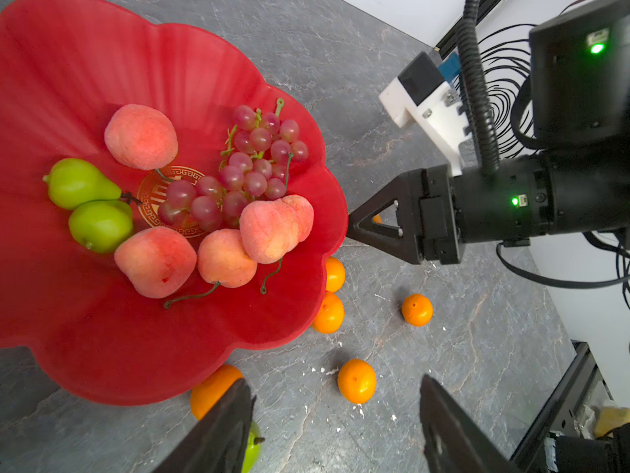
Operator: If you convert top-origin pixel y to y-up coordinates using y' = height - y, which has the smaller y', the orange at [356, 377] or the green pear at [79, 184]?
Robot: the orange
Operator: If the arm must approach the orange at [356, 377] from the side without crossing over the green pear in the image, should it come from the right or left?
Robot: right
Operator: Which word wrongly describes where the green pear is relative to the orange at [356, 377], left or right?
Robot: right
